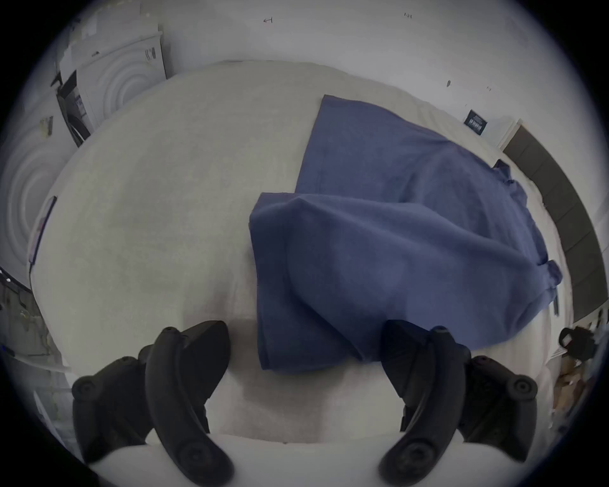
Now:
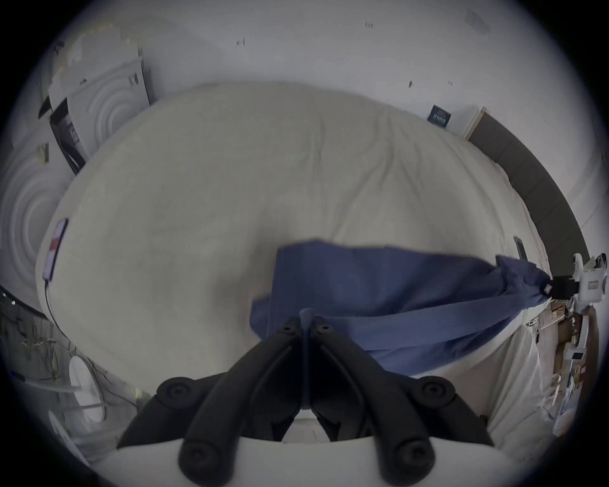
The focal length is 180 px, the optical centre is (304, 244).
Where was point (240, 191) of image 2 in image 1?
[236, 171]
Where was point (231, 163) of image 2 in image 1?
[233, 133]
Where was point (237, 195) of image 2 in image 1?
[230, 177]
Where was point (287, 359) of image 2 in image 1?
on the gripper
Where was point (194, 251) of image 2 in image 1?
[149, 265]
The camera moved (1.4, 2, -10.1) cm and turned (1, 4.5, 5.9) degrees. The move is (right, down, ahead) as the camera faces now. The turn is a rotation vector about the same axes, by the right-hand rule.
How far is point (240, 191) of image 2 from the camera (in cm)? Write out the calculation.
Match in image 1: (236, 171)
Lens distortion: too large to triangulate
Estimated depth ≈ 24.3 cm
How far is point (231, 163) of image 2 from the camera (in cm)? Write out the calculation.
Match in image 1: (233, 133)
Lens distortion: too large to triangulate
Estimated depth ≈ 27.2 cm
